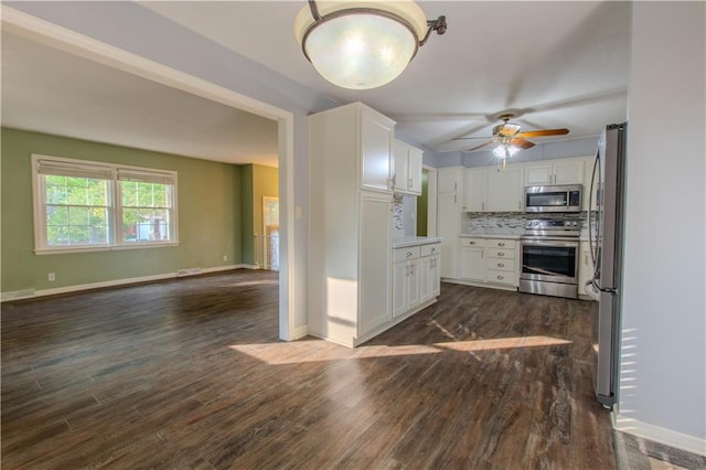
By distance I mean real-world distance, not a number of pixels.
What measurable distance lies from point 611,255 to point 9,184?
275 inches

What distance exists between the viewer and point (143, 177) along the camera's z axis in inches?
233

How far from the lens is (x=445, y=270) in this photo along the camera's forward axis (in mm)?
5852

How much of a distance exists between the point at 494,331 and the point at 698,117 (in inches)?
94.2

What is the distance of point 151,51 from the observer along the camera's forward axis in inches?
80.3

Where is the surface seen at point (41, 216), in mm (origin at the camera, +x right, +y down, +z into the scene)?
(-4707, -275, 4840)

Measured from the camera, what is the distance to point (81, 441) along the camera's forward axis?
171 cm

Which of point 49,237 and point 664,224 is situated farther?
point 49,237

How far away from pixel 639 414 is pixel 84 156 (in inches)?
284

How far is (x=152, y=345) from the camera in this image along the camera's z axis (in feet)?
9.78

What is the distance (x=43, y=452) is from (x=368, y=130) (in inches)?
117

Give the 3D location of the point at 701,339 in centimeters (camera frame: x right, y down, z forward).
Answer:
(175, 53, 162)

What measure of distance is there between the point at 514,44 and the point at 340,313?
8.61 feet

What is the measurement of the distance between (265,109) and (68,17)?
1.30m

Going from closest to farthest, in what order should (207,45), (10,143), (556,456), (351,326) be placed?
(556,456) → (207,45) → (351,326) → (10,143)

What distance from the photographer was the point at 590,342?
306 centimetres

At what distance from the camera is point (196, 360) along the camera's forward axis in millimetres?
2686

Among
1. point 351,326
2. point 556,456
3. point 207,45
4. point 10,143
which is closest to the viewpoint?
point 556,456

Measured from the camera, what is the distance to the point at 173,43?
2.15m

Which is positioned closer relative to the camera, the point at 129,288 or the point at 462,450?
the point at 462,450

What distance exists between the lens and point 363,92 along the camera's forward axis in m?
3.33

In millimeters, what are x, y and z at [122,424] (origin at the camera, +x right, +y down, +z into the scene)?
(-1332, 1096, 1856)

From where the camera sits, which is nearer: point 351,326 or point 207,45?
point 207,45
